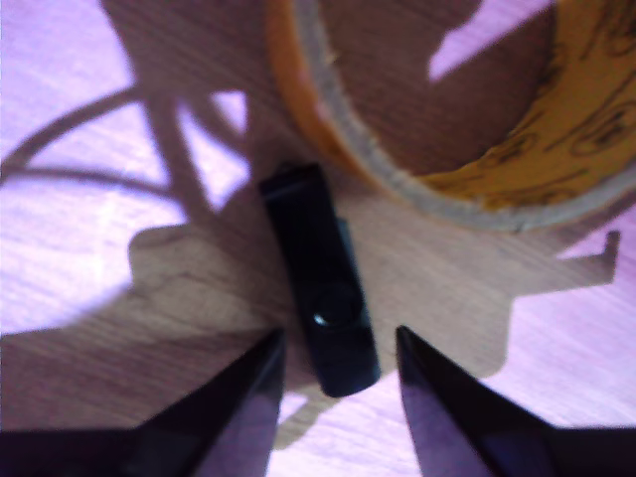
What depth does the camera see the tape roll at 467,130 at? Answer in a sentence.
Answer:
The camera sees the tape roll at 467,130 at a depth of 0.131 m.
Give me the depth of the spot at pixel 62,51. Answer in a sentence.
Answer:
The range from the camera to the spot at pixel 62,51 is 0.108 m.
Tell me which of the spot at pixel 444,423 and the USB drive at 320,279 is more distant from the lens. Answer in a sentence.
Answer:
Of the spot at pixel 444,423 and the USB drive at 320,279, the one with the larger depth is the USB drive at 320,279.
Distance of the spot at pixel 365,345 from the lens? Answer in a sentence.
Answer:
The scene depth at the spot at pixel 365,345 is 0.130 m.
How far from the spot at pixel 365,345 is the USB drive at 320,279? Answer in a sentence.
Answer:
From the USB drive at 320,279 to the spot at pixel 365,345 it is 0.025 m.
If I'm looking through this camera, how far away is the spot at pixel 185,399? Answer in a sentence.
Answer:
The spot at pixel 185,399 appears at a camera distance of 0.091 m.
